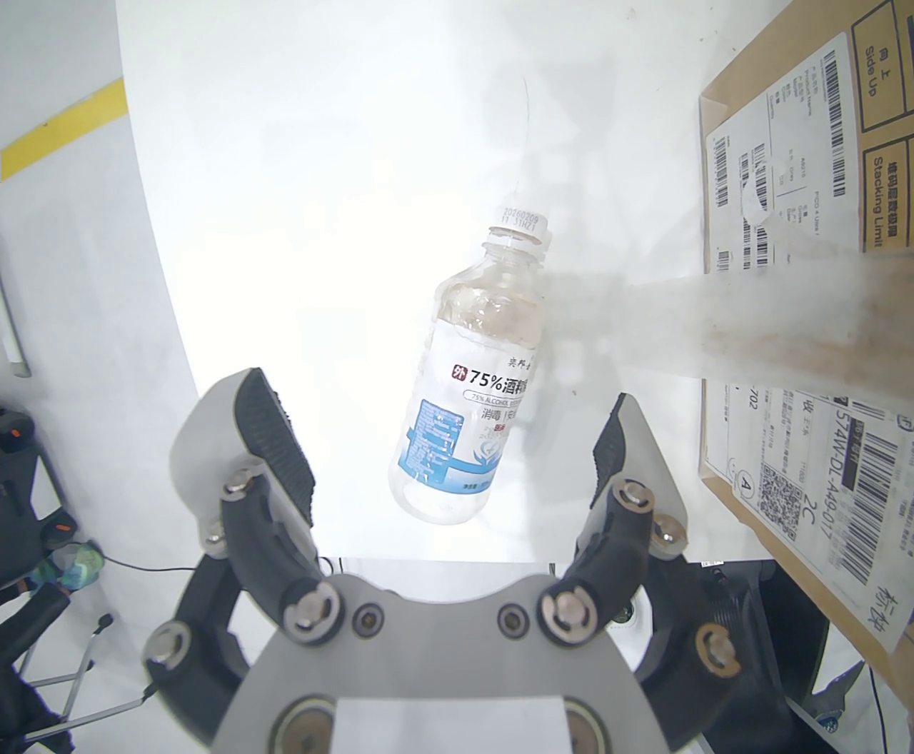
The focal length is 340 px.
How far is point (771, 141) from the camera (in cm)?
12.8
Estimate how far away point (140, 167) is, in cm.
23.6
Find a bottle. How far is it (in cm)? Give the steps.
Pixel: (477, 365)
Edge pixels: (434, 522), (518, 208)
Size in pixels = sqrt((518 - 434)**2 + (522 - 208)**2) = 325 px
Physical size ~ 17.3 cm
Distance = focal length * physical size / size in pixels = 340 * 17.3 / 325 = 18.1 cm
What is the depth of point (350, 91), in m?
0.202
